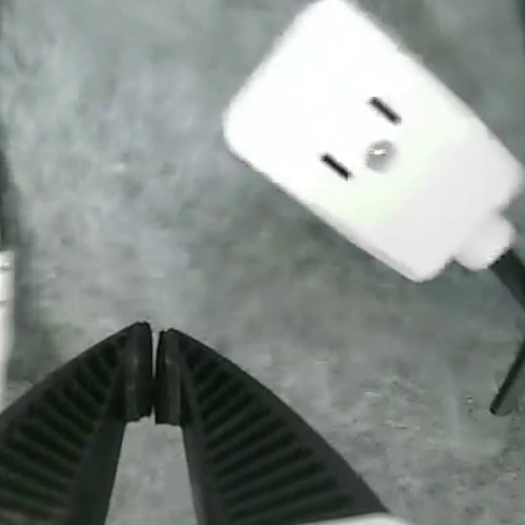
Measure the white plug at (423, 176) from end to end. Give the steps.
True size ~ 5.8 cm
Edges: (267, 56), (510, 243)
Size in pixels = sqrt((510 - 267)**2 + (243 - 56)**2) = 307 px
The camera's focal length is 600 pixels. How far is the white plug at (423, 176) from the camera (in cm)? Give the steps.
Depth = focal length * true size / size in pixels = 600 * 5.8 / 307 = 11.3 cm
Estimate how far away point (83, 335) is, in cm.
14.3
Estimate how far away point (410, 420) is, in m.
0.154
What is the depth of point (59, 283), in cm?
13.8
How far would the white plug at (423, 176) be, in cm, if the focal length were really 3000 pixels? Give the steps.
Depth = focal length * true size / size in pixels = 3000 * 5.8 / 307 = 56.7 cm
